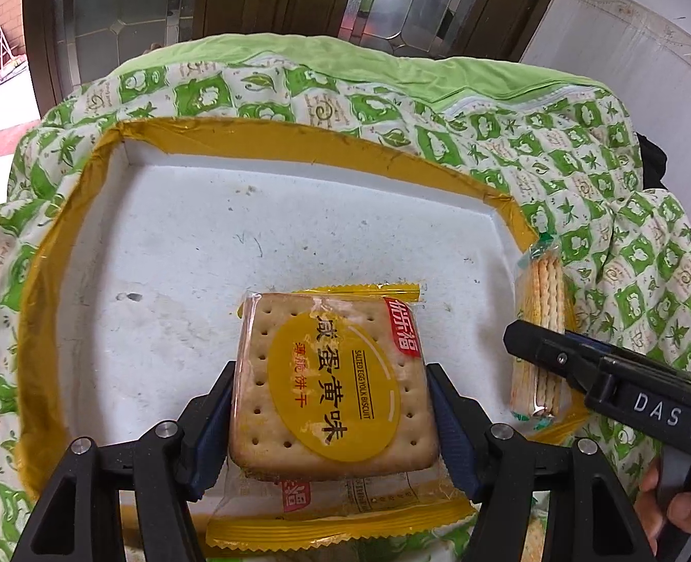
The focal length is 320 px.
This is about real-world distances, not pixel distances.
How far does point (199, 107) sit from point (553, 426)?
0.327m

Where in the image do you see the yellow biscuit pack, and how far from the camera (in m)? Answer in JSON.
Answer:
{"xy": [330, 383], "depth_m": 0.095}

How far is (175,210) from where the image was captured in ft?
0.508

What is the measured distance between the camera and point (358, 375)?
99mm

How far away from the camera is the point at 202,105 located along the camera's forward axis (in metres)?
0.191

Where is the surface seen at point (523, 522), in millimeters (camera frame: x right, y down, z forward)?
(37, 49, 42)

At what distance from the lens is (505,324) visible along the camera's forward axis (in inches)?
8.18

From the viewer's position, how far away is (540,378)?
136 mm

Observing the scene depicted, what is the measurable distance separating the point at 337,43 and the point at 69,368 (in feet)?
1.617

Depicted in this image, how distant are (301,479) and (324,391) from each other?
28 millimetres

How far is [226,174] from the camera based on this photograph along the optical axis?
175 mm

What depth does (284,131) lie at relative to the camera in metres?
0.163

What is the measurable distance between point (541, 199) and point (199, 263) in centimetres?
29.4

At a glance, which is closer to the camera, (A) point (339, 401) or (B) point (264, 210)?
(A) point (339, 401)

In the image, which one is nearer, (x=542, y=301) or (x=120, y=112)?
(x=542, y=301)

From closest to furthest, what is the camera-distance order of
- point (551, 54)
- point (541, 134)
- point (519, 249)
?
point (519, 249) < point (541, 134) < point (551, 54)

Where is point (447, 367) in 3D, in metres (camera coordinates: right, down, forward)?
(0.061, 0.051, 0.175)

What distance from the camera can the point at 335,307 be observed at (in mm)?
116
